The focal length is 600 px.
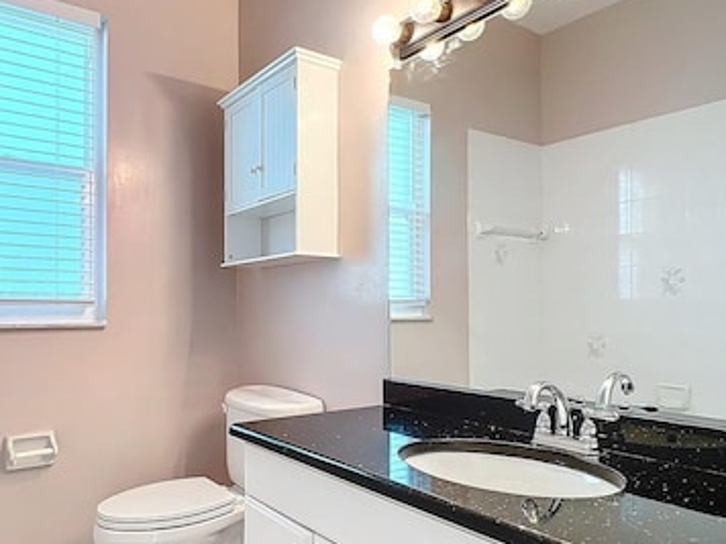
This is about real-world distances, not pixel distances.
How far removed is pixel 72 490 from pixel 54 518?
117mm

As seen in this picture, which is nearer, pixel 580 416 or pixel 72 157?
pixel 580 416

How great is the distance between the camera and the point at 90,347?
2.18m

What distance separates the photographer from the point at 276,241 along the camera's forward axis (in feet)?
7.84

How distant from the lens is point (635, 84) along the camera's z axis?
136cm

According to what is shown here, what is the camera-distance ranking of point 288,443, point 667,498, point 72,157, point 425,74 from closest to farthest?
point 667,498 < point 288,443 < point 425,74 < point 72,157

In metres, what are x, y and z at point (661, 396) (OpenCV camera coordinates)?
(0.59, 0.25, 1.28)

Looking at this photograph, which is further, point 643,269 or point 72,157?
point 72,157

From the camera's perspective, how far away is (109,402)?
222 centimetres

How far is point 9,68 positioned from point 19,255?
2.28 feet

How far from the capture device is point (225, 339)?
2586 millimetres

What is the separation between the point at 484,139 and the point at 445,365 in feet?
2.07

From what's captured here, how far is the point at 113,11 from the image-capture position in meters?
2.32

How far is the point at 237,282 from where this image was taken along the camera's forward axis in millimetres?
2624

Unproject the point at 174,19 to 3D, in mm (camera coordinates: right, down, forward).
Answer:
(-809, -1064, 2497)

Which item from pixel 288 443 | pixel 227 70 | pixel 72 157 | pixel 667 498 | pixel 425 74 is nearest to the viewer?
pixel 667 498

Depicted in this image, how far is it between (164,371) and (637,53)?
6.37ft

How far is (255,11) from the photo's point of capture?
2.58m

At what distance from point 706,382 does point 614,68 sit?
0.69m

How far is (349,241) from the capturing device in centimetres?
205

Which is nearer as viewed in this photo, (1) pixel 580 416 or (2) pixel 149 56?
(1) pixel 580 416

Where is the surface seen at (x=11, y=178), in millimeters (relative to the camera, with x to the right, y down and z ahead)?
(-1304, -346, 2083)

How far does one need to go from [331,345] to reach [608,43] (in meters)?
1.22
